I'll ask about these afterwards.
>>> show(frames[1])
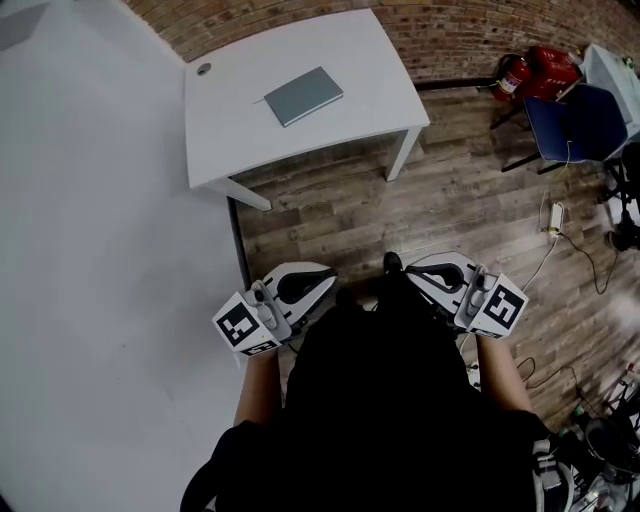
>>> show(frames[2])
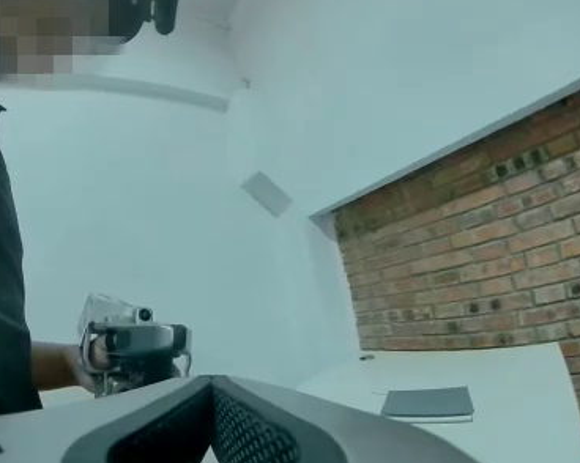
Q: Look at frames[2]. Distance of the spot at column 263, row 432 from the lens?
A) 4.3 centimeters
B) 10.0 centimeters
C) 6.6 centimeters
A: C)
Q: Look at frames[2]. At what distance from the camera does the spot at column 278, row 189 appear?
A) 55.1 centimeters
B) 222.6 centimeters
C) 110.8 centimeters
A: C)
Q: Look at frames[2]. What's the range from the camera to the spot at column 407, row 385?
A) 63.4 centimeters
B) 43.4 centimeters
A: A)
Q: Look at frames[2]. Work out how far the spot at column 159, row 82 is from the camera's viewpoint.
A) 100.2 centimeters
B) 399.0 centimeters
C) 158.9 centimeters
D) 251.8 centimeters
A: A)
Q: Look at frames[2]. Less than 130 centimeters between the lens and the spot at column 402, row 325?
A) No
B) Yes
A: B)
